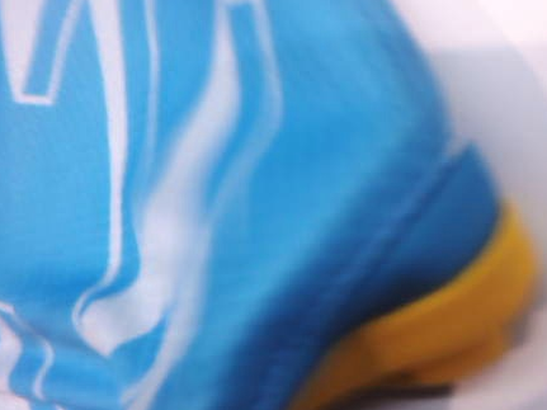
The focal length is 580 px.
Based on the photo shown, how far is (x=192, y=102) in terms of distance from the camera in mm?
118

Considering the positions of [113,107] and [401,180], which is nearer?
[401,180]

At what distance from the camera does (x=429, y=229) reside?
0.09 metres

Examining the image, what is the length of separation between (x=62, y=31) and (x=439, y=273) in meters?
0.11

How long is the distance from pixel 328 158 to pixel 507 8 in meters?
0.04

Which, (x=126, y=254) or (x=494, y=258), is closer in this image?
(x=494, y=258)

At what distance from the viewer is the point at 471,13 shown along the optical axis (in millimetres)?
97

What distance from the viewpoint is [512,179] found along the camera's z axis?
93 millimetres

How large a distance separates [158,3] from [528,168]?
0.272ft

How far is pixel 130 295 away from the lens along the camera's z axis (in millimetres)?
126

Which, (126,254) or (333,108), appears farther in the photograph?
(126,254)

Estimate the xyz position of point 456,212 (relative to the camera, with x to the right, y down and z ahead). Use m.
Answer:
(0.028, 0.001, 0.089)

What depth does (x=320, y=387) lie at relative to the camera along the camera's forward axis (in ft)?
0.32

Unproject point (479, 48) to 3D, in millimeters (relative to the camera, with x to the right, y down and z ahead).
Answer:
(34, -26, 96)

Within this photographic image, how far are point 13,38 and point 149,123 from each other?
0.178 feet

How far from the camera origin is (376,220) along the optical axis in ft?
0.29

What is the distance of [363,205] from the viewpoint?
88 mm

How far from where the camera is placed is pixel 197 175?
114mm

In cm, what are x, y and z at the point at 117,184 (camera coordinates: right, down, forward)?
(-3.5, -0.5, 13.2)

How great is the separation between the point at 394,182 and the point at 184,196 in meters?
0.05
